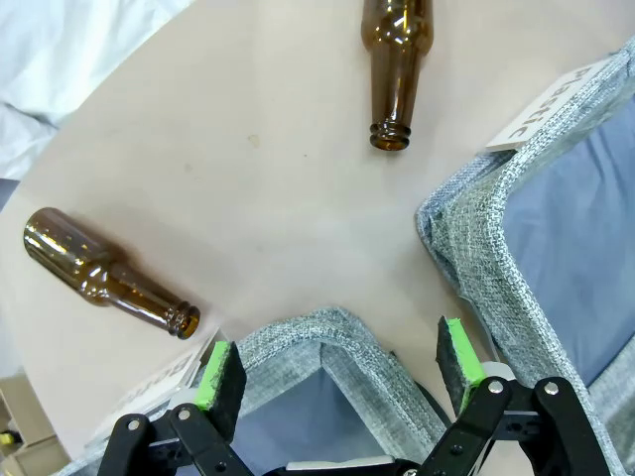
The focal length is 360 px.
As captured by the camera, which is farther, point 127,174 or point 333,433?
point 127,174

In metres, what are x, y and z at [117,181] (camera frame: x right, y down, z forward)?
(-0.184, -0.057, 0.292)

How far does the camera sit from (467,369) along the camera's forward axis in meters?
0.10

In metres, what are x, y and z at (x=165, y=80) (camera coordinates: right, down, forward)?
(-0.144, -0.153, 0.293)

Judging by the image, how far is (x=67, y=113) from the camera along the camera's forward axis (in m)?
0.32

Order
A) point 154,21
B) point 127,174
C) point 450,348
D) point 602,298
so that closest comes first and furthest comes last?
point 450,348
point 602,298
point 127,174
point 154,21

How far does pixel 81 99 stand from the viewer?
1.044ft

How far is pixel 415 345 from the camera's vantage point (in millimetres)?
240

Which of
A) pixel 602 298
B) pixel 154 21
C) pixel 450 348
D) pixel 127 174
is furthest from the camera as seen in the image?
pixel 154 21

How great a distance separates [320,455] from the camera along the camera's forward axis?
0.24 m

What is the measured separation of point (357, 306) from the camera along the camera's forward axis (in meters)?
0.25

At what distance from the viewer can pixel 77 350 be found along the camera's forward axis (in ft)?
0.94

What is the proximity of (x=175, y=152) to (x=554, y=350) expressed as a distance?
299 mm

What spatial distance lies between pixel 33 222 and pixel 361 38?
12.62 inches

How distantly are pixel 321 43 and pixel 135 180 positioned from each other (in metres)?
0.20

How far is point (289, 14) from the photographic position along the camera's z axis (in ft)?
0.92

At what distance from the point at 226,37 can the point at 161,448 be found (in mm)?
324

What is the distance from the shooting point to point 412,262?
0.806 ft

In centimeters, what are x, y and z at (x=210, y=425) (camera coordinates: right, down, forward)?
(-2.9, 5.0, 8.7)

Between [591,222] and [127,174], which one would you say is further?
[127,174]

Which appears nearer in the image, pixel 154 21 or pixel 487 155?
pixel 487 155

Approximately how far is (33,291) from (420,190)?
398 mm

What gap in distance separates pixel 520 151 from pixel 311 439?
23.4 cm
